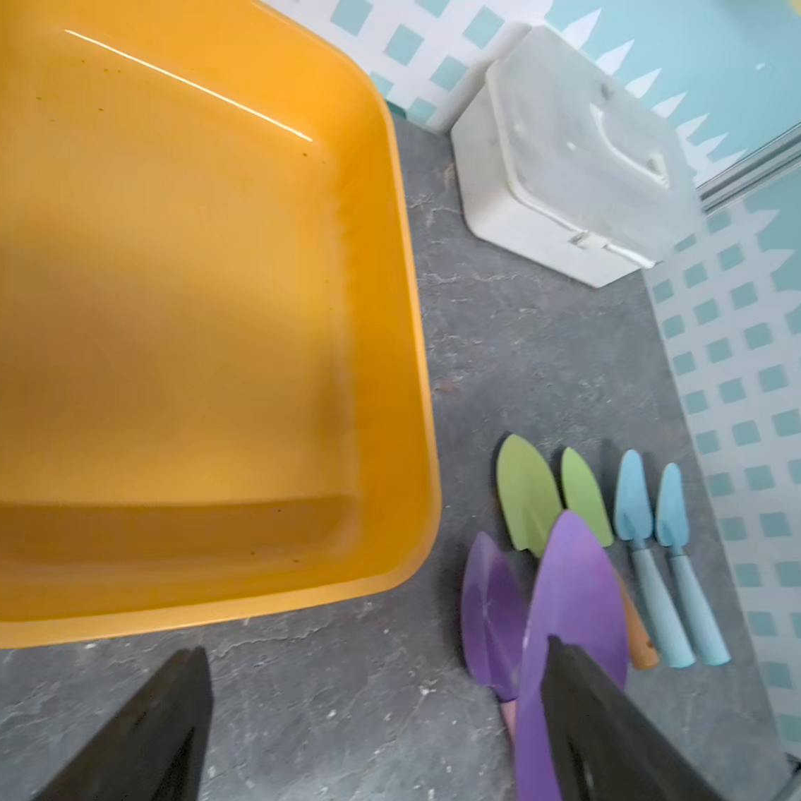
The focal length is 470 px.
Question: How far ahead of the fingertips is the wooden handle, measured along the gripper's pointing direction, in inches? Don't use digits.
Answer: Nine inches

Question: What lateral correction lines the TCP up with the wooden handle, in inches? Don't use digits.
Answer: Right ten inches

